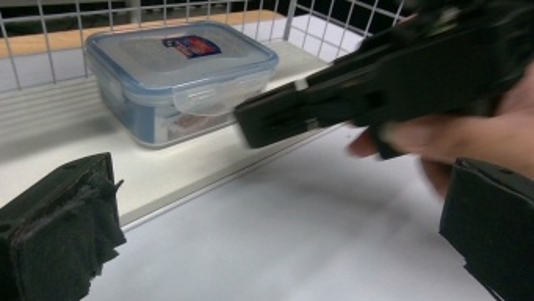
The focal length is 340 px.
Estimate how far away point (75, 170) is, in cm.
7.7
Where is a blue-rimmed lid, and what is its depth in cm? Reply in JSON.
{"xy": [168, 58], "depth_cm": 23.0}
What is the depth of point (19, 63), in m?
0.303
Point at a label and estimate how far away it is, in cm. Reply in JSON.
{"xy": [193, 46], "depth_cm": 25.2}
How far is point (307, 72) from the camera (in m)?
0.370
